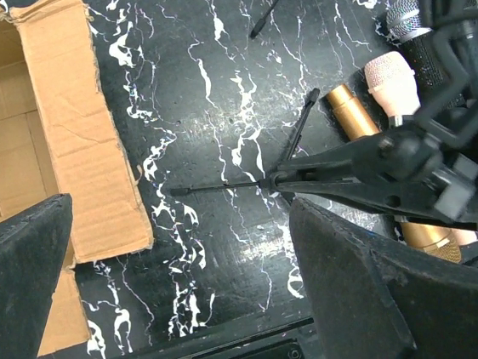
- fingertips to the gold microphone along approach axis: 0.104 meters
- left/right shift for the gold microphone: Right 0.271 meters
